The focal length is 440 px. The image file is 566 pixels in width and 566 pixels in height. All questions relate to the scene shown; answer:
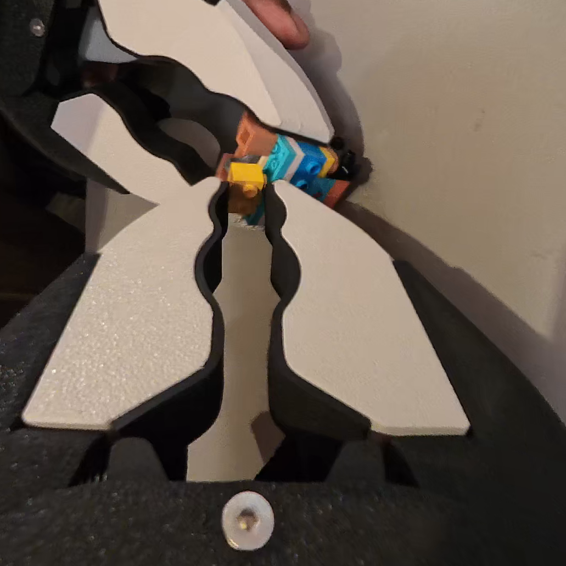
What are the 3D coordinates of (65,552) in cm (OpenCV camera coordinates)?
(-2.4, 2.8, 5.1)

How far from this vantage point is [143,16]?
0.410 feet

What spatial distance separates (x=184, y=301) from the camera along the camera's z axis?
0.276 feet

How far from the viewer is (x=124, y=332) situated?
3.05 inches

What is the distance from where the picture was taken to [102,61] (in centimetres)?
16.8

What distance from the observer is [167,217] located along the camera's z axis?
104mm

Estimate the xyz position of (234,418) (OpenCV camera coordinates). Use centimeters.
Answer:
(-2.1, 5.3, 19.2)

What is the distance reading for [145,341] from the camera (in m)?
0.077

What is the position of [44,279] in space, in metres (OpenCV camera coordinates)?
(-0.181, -0.005, 0.322)

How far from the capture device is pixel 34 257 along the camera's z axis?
1.074 ft

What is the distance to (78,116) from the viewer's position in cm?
15.3

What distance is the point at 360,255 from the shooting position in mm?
99
